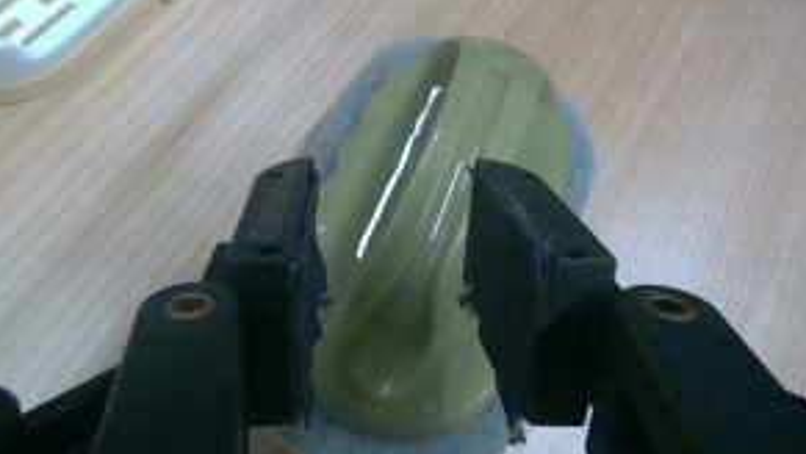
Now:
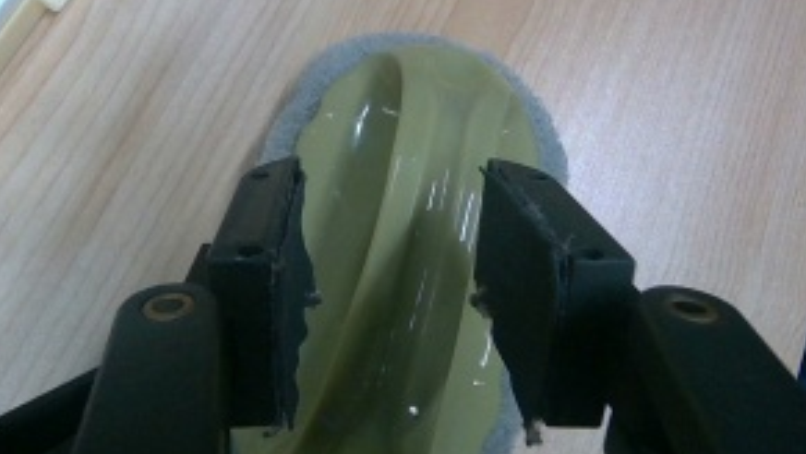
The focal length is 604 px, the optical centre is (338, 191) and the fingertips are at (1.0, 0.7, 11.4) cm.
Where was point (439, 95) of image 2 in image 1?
[486, 69]
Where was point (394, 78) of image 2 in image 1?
[451, 56]
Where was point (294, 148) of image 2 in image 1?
[359, 106]
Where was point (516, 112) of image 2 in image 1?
[550, 97]
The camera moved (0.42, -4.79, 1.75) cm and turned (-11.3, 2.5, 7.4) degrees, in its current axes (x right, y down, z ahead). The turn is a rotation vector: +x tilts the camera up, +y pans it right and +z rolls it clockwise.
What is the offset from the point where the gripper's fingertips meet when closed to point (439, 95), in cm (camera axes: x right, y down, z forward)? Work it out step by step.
In image 1: (486, 69)
Lens distortion: small
Corrected for the turn = (486, 69) rotated by (11.3, -2.5, -7.4) degrees = (441, -78)
Shift in y = -78 - 95 = -173 px
Pixels from centre = -78 - 191 = -269 px
Depth = (focal length × move down - pixels from centre × move ahead) / shift = (604 × (-4.79) - (-269) × 1.75) / (-173) = (-2893.16 - (-470.75)) / (-173) = -2422.41 / (-173) = 14.0 cm
Right of the camera = (x - centre x) × depth / focal length = (439 - 338) × 14.0 / 604 = 2.3 cm
Down from the camera = (y - centre y) × depth / focal length = (95 - 191) × 14.0 / 604 = -2.2 cm
Offset = (right, down, depth) - fingertips = (2.3, -2.2, 14.0) - (1.0, 0.7, 11.4) = (1.3, -2.9, 2.6) cm
Between the fingers? no
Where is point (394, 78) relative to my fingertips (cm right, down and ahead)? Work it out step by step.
In image 1: (451, 56)
Lens distortion: small
Corrected for the turn = (451, 56) rotated by (11.3, -2.5, -7.4) degrees = (403, -88)
Shift in y = -88 - 78 = -166 px
Pixels from centre = -88 - 191 = -279 px
Depth = (focal length × move down - pixels from centre × move ahead) / shift = (604 × (-4.79) - (-279) × 1.75) / (-166) = (-2893.16 - (-488.25)) / (-166) = -2404.91 / (-166) = 14.5 cm
Right of the camera = (x - centre x) × depth / focal length = (394 - 338) × 14.5 / 604 = 1.3 cm
Down from the camera = (y - centre y) × depth / focal length = (78 - 191) × 14.5 / 604 = -2.7 cm
Offset = (right, down, depth) - fingertips = (1.3, -2.7, 14.5) - (1.0, 0.7, 11.4) = (0.3, -3.4, 3.1) cm
Between the fingers? no
